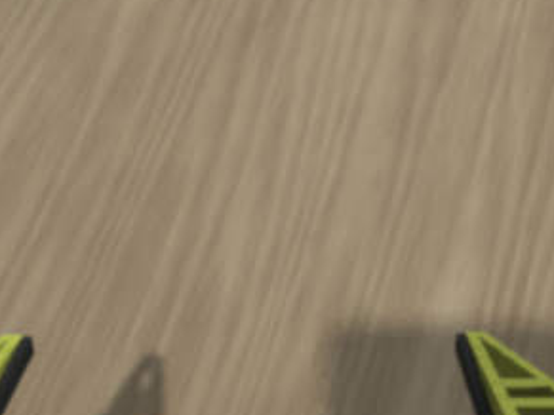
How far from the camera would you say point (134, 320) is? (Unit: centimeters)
24.1 cm
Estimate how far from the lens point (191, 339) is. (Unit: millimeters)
237 mm
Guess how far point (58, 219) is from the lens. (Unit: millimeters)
260 mm
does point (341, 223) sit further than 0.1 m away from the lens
yes
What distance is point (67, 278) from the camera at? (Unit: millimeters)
250 mm
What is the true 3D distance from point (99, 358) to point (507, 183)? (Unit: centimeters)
14.6 cm
